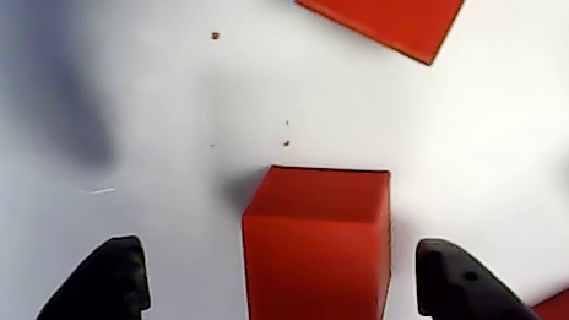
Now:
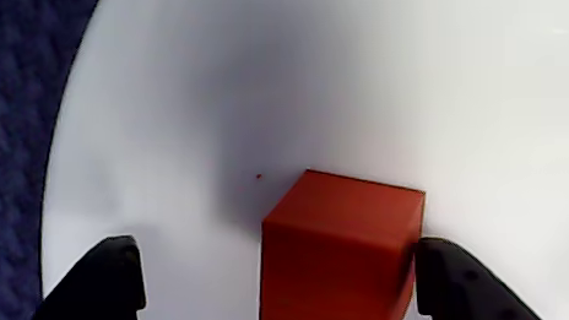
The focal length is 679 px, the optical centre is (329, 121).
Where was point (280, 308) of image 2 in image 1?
moved
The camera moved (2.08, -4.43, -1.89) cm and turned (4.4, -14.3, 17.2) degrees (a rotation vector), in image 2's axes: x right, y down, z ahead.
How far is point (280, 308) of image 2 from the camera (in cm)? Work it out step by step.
Same point in image 1: it moved, so can't triangulate
Depth: about 11.5 cm
